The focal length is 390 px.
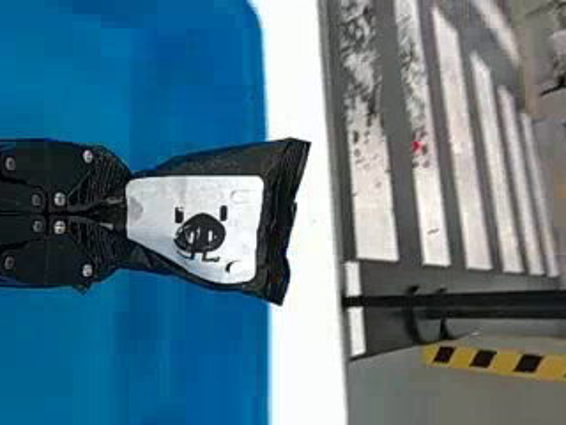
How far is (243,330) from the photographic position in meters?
0.230

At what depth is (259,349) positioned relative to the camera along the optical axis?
0.228 meters

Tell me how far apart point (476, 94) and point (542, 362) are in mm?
2807

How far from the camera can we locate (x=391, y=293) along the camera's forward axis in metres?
2.038

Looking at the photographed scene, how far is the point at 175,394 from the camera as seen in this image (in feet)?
0.809

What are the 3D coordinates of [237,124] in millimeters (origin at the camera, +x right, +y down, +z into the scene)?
(-31, -59, 259)

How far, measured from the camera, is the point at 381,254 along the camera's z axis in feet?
6.626

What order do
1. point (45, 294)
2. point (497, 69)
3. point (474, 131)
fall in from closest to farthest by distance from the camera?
point (45, 294) < point (474, 131) < point (497, 69)

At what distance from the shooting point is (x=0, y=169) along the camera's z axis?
4.56 inches

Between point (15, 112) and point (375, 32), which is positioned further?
point (375, 32)

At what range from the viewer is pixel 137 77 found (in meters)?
0.276

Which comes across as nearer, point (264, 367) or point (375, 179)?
point (264, 367)

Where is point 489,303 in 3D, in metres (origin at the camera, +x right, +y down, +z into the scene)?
(0.665, 0.296, 1.291)

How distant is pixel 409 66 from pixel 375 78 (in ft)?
1.866

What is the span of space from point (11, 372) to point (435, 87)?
10.811 ft

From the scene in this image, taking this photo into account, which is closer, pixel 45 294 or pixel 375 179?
pixel 45 294

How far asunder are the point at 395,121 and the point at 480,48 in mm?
2548

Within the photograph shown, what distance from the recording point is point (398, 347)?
1.960 metres

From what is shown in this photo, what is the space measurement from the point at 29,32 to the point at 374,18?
259.3 cm

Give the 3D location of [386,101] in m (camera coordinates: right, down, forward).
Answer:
(0.622, -0.671, 2.373)

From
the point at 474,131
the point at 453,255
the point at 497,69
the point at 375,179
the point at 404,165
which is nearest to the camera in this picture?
the point at 375,179

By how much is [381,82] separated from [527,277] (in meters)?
2.873

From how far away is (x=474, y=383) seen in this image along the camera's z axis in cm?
192.4
